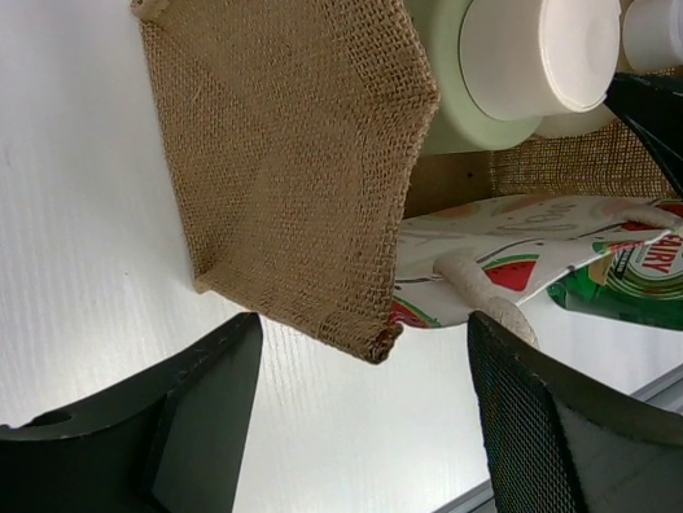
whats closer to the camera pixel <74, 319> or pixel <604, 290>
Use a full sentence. In this photo, of pixel <74, 319> and pixel <604, 290>, the one closer to the camera is pixel <74, 319>.
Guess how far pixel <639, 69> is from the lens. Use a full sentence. By my estimate, pixel <639, 69> is 208 mm from the camera.
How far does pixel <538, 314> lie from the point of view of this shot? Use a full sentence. Relative to the camera, pixel <538, 314> sits at a depth of 407 mm.
